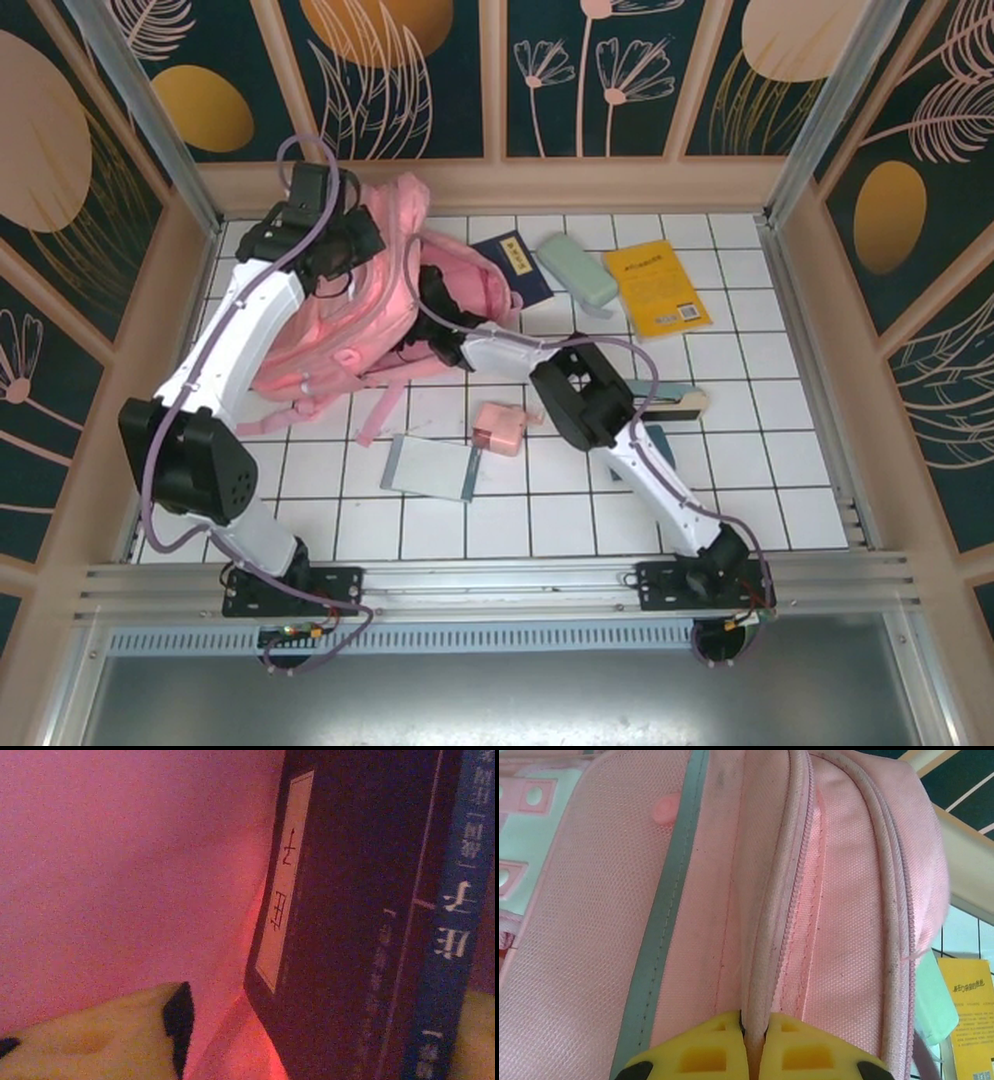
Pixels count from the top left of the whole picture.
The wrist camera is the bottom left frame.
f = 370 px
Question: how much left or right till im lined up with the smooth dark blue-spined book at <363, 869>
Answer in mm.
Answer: right: 16 mm

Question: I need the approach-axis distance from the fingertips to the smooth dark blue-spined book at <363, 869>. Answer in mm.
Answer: about 10 mm

